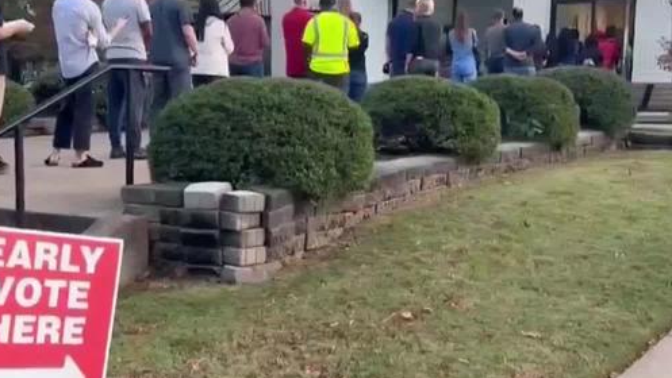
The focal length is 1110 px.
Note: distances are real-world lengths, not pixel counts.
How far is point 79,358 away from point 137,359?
1158mm

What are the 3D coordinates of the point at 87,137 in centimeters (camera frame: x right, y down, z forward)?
(-213, -44, 952)

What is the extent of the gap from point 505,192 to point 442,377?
154 inches

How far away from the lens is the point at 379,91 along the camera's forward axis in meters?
9.29

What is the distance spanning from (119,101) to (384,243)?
3.88 m

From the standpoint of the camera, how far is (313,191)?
264 inches

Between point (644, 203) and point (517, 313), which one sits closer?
point (517, 313)

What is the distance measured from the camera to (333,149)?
6814mm

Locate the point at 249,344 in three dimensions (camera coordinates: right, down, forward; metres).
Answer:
(-0.42, 0.76, 5.41)

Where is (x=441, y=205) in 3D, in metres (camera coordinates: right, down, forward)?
(0.77, 0.12, 8.14)

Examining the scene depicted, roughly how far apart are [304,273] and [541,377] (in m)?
1.88

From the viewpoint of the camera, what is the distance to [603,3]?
83.5 feet

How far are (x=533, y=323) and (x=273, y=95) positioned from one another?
217 centimetres

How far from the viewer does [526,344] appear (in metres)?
5.43

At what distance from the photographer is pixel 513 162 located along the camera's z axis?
33.7 ft

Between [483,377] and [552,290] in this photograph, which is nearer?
[483,377]

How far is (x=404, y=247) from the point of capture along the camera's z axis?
6956mm

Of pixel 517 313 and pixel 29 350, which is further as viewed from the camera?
pixel 517 313

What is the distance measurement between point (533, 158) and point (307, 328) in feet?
18.4

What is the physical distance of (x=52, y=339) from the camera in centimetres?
403

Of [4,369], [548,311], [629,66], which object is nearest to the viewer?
[4,369]

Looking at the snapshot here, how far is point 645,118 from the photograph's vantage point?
18.8 metres

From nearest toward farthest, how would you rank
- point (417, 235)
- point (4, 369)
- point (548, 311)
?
point (4, 369) → point (548, 311) → point (417, 235)
